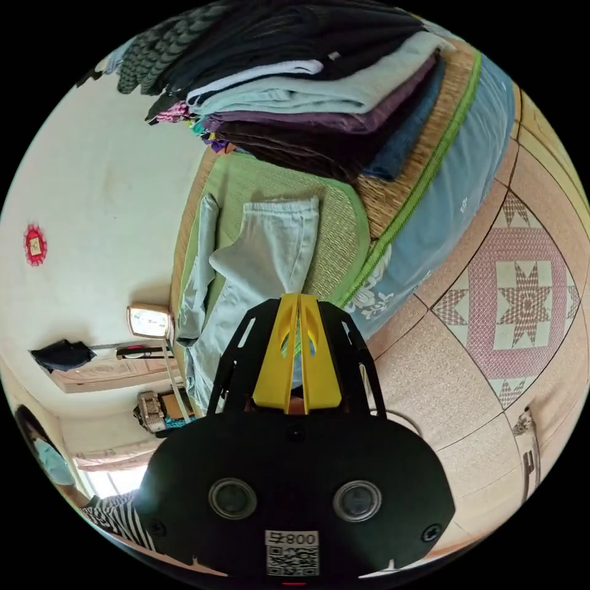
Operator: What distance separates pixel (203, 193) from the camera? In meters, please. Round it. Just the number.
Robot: 0.45
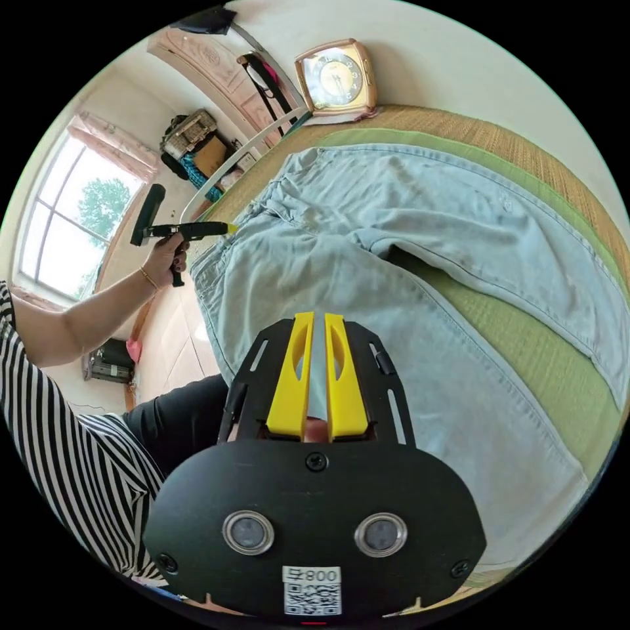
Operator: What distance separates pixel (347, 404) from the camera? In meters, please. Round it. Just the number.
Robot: 0.07
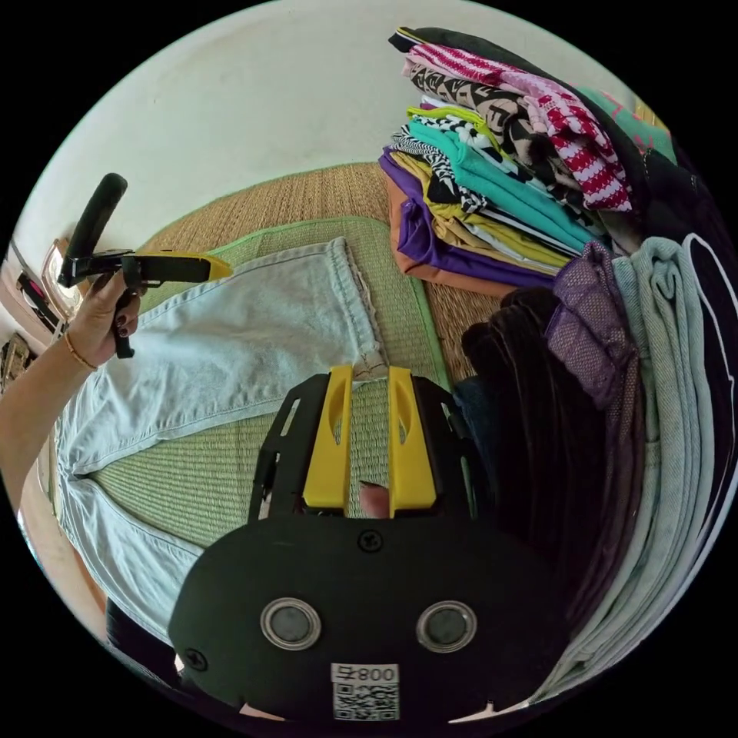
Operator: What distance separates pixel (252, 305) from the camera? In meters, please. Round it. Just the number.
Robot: 0.19
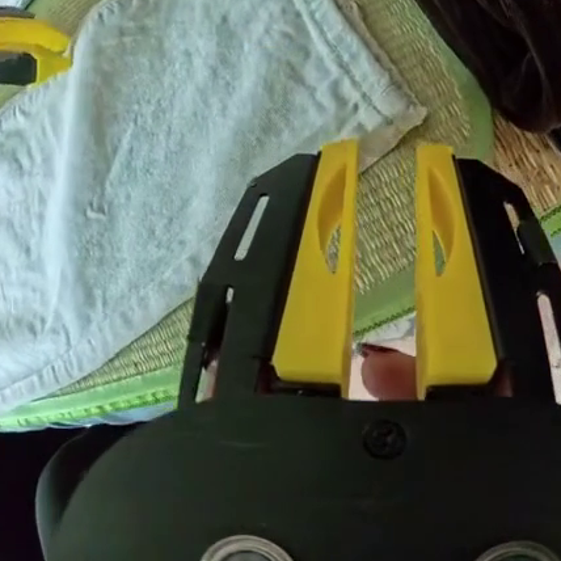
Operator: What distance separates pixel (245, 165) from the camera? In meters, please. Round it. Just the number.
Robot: 0.17
